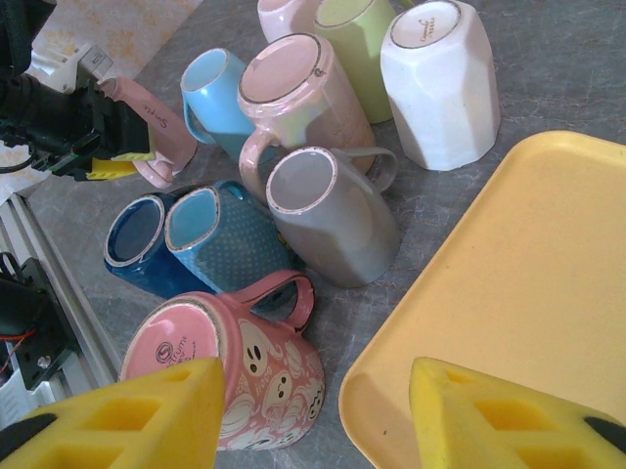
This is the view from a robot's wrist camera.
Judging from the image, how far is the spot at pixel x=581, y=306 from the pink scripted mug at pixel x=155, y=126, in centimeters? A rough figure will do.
43
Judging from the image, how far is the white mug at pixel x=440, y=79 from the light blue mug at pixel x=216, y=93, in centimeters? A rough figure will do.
21
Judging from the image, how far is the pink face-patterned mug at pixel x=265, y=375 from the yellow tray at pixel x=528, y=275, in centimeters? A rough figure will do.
19
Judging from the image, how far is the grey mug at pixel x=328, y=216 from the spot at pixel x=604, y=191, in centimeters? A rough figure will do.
19
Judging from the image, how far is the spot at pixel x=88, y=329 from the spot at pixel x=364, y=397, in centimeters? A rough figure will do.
33
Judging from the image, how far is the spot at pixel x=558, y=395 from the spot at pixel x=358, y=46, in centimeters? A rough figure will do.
29
